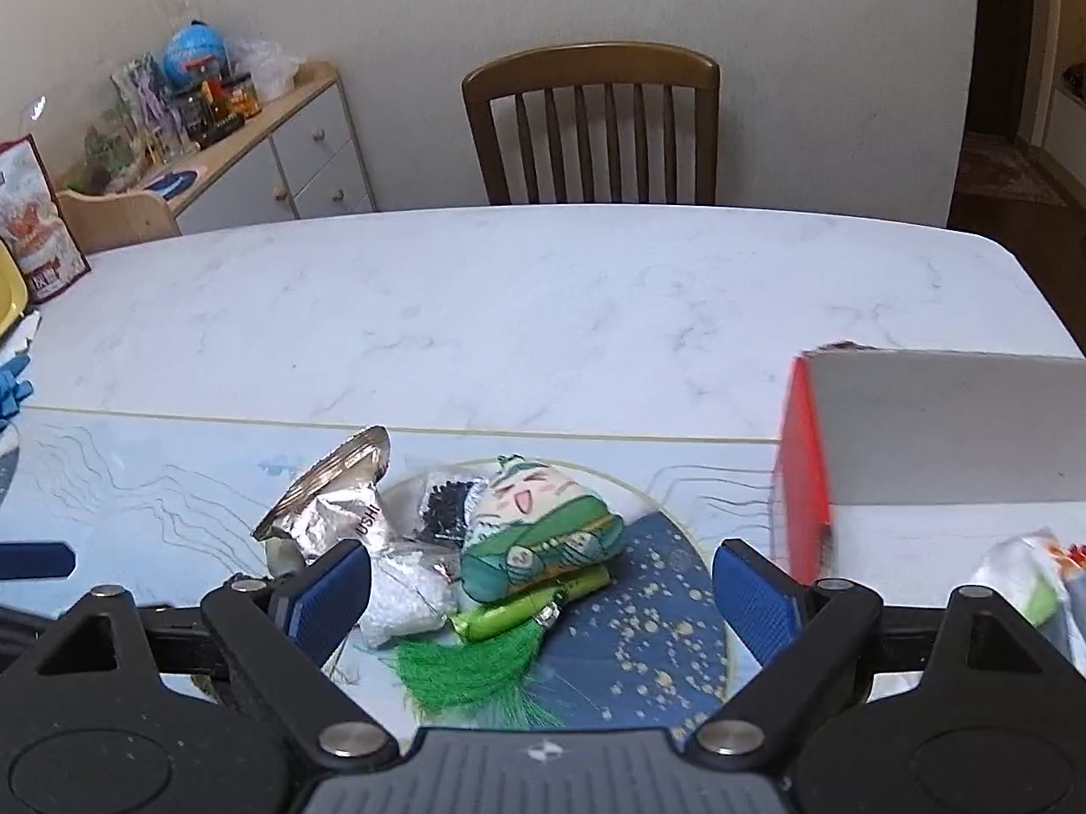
Question: How far from the camera would you say the green plush charm located at (541, 528) is?
Answer: 29.1 centimetres

Question: How far does the camera sit from the white bead bag located at (408, 593)?
Answer: 30.0 centimetres

Question: From where the camera stands, is the silver foil packet located at (334, 502) or the wooden chair located at (592, 68) closer?
Answer: the silver foil packet

Question: which is deeper the cluttered sideboard located at (274, 149) or the red box located at (981, 442)
Answer: the cluttered sideboard

Question: More than 10 centimetres wide: is that true of the green plush charm located at (541, 528)? Reply YES or NO.
Answer: NO

Question: what is distance of the blue placemat located at (662, 623) to the camera
Answer: 29.9 centimetres

